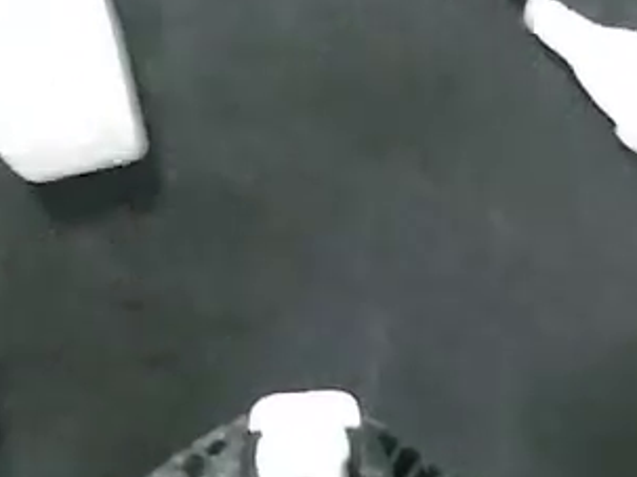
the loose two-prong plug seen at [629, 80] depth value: 0.218 meters
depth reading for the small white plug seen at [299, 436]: 0.127 meters
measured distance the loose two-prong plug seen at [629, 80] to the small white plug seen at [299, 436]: 0.133 meters
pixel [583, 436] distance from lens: 0.207 meters
